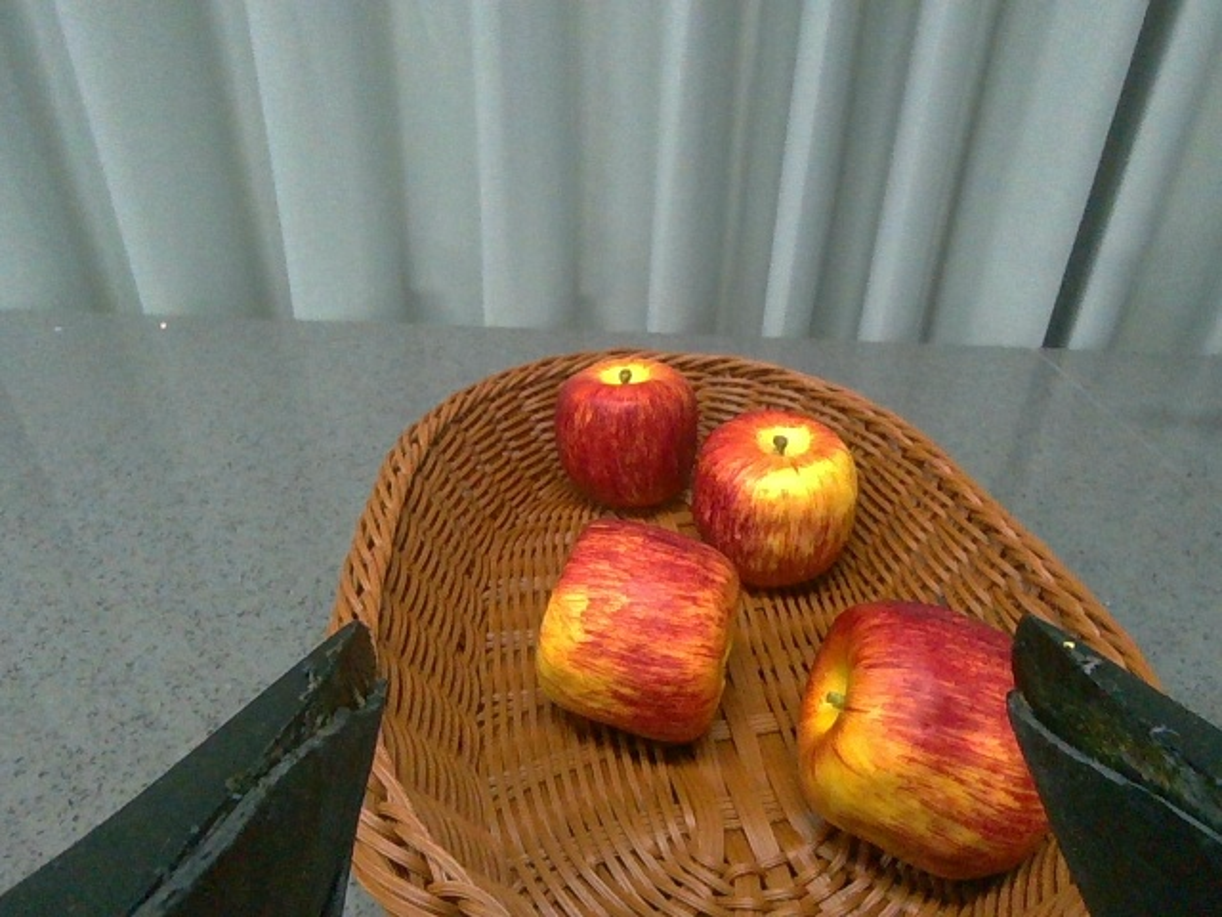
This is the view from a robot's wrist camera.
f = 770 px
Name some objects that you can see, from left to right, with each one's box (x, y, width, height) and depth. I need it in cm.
- white curtain: [0, 0, 1222, 353]; 59.9 cm
- brown wicker basket: [330, 352, 827, 565]; 23.7 cm
- red apple: [537, 520, 202, 223]; 22.3 cm
- red apple: [554, 359, 143, 149]; 34.2 cm
- red apple: [691, 409, 166, 177]; 29.8 cm
- red apple: [798, 602, 250, 277]; 18.8 cm

